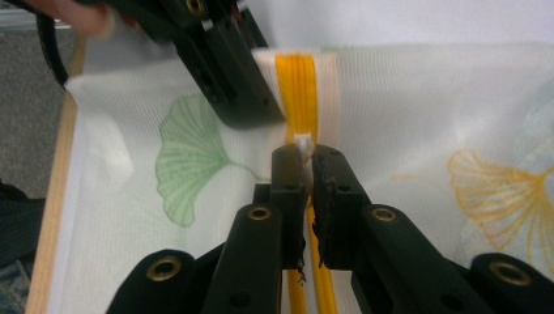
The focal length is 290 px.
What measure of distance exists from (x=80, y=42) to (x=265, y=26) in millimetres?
104

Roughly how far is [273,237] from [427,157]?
10.3cm

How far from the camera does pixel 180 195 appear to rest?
4.46 inches

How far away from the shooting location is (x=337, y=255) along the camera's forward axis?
0.077 m

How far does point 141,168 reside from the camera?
121 millimetres

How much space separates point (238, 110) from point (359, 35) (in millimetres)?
106

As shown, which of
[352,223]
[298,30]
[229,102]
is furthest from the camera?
[298,30]

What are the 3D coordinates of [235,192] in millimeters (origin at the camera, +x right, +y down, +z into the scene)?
(-15, 13, 103)

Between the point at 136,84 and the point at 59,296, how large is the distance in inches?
3.55

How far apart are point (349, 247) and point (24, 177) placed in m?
0.954

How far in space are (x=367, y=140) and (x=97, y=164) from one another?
12.4 cm

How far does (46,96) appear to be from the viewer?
83.8 centimetres

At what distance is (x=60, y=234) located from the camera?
116mm

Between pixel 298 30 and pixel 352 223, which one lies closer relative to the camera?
pixel 352 223

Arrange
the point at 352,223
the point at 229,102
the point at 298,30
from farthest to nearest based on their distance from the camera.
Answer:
1. the point at 298,30
2. the point at 229,102
3. the point at 352,223

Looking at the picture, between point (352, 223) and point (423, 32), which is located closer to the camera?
point (352, 223)

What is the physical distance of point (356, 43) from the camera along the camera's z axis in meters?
0.167

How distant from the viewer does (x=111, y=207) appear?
12.5 centimetres

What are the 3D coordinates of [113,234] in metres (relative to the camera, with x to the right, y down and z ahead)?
(-0.070, 0.033, 0.120)

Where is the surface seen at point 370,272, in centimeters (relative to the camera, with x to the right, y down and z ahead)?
(2.2, 2.8, 6.7)

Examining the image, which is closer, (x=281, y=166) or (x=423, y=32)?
(x=281, y=166)

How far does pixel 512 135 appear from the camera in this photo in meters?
0.138

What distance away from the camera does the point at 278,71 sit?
115 millimetres
